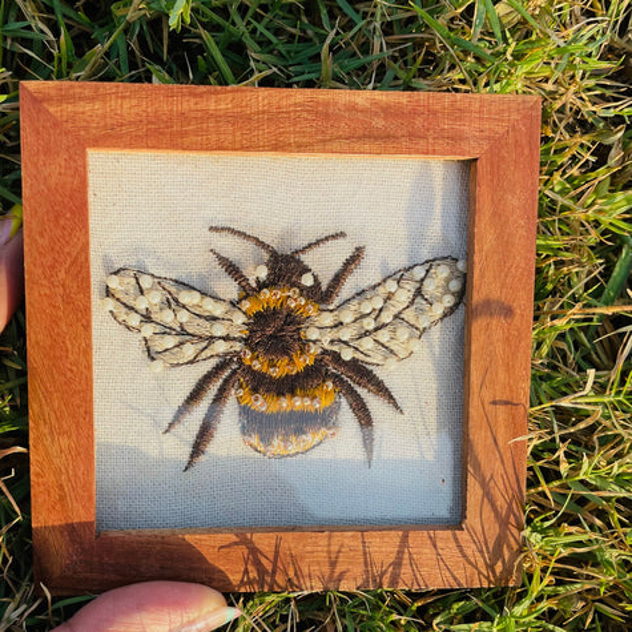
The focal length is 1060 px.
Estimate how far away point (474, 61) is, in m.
0.313
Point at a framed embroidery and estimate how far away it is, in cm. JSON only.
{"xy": [277, 334], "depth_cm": 29.5}
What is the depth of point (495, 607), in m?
0.312
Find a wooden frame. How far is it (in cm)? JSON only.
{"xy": [293, 135], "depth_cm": 28.5}
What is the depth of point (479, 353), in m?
0.294
